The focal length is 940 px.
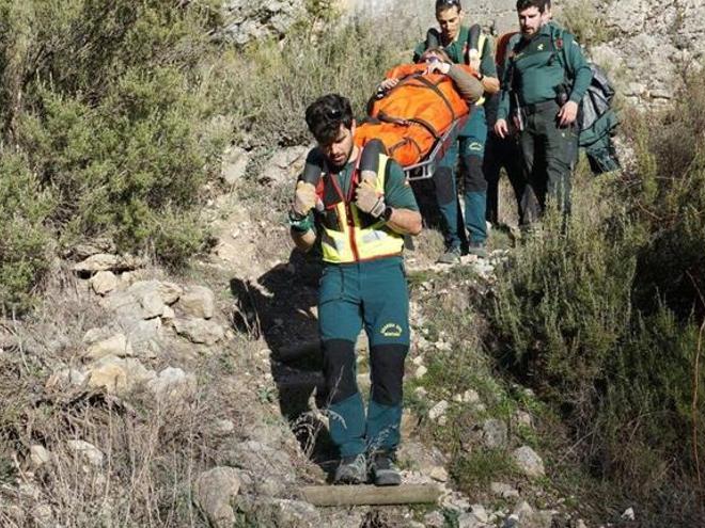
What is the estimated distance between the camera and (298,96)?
8.09 metres

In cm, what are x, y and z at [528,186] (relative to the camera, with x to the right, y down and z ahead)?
(139, -62, 742)

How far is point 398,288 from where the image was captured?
479 cm

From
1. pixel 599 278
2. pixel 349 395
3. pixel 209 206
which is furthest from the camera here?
pixel 209 206

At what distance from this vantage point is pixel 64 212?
6193 mm

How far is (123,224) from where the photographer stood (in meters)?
6.30

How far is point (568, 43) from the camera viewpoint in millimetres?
6829

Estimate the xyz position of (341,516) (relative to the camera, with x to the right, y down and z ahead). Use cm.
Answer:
(-5, 123, 458)

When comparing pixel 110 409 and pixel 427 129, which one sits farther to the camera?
pixel 427 129

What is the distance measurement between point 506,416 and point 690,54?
18.5 ft

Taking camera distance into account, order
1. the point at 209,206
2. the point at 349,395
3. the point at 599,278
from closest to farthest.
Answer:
the point at 349,395 < the point at 599,278 < the point at 209,206

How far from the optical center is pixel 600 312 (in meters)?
5.56

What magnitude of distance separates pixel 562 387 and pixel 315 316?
6.05 ft

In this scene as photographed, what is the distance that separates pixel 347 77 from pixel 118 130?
2.57 metres

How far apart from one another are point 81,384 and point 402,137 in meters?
2.67

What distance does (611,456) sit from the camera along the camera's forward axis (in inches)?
203

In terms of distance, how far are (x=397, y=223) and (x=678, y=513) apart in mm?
2085

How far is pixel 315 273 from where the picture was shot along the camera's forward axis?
7056mm

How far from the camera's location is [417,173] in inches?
250

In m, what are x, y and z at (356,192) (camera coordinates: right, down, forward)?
(0.02, -0.35, 4.63)

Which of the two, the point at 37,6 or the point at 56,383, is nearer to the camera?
the point at 56,383

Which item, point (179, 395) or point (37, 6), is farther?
point (37, 6)

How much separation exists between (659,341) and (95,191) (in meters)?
3.59
